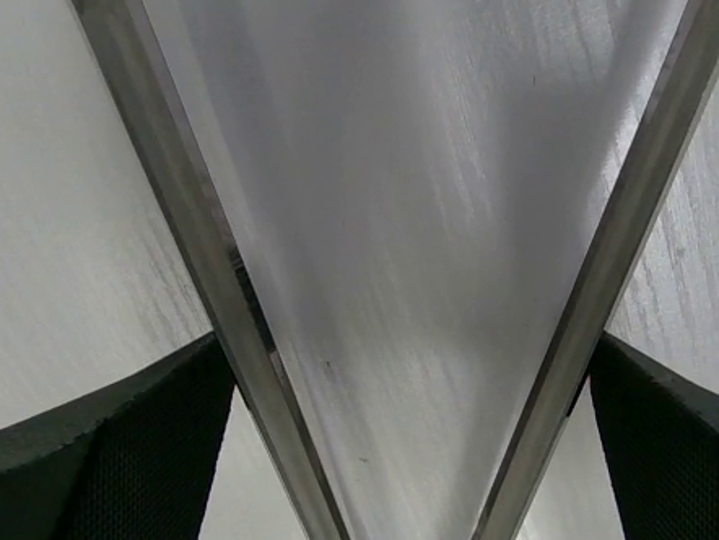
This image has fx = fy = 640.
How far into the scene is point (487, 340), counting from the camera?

5.8 inches

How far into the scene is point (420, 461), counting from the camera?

6.4 inches

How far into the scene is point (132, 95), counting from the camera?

5.2 inches

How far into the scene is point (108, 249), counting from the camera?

5.9 inches

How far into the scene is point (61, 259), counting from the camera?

5.9 inches

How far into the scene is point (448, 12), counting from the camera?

4.8 inches

